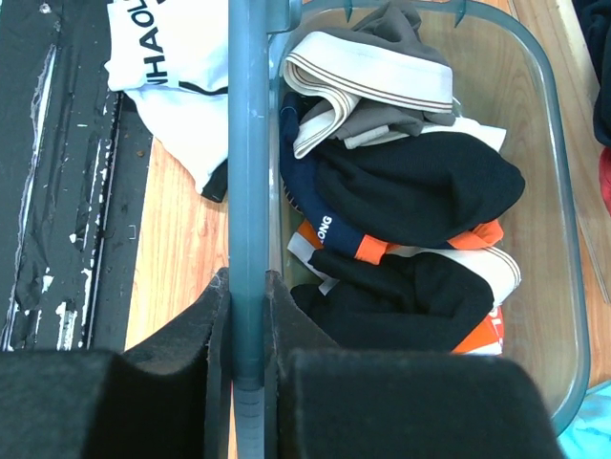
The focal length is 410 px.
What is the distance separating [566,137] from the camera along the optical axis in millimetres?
438

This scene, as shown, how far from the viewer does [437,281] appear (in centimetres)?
30.7

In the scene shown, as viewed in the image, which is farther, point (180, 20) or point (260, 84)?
point (180, 20)

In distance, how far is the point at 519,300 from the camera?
1.302ft

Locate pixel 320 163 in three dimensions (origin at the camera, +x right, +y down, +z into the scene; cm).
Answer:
(1.1, -5.3, 33.4)

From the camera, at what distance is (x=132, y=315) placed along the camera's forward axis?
0.351 m

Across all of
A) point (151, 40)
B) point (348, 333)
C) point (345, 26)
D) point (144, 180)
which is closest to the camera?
point (348, 333)

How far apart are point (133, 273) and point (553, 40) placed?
467mm

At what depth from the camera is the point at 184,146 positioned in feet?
1.176

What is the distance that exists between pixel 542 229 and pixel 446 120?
132 millimetres

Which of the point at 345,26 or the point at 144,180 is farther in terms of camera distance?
the point at 144,180

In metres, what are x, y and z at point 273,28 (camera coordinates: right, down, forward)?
(-0.009, -0.057, 0.116)

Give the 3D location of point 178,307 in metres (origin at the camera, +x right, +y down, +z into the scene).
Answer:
(-0.115, 0.070, 0.359)

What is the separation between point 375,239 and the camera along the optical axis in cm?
31.2

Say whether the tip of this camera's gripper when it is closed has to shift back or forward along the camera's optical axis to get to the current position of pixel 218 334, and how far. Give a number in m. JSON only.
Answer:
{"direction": "back", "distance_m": 0.056}

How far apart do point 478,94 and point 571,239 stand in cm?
16.0

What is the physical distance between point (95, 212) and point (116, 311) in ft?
0.298

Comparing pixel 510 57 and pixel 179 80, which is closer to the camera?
pixel 179 80

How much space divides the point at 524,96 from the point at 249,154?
34.9cm

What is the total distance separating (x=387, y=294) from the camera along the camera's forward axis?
12.36 inches

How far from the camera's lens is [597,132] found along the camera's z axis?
37.7 cm

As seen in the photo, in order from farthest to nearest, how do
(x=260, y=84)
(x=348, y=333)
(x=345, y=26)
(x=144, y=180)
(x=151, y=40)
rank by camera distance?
(x=144, y=180), (x=345, y=26), (x=151, y=40), (x=348, y=333), (x=260, y=84)

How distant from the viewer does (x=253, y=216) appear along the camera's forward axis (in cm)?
11.4

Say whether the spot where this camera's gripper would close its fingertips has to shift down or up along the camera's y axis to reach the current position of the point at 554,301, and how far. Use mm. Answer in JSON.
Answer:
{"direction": "down", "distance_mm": 41}

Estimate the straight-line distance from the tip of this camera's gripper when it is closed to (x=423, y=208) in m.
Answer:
0.189

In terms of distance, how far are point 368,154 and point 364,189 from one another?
3.4cm

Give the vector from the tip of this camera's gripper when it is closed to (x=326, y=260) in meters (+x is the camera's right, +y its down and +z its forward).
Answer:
(0.035, 0.005, 0.168)
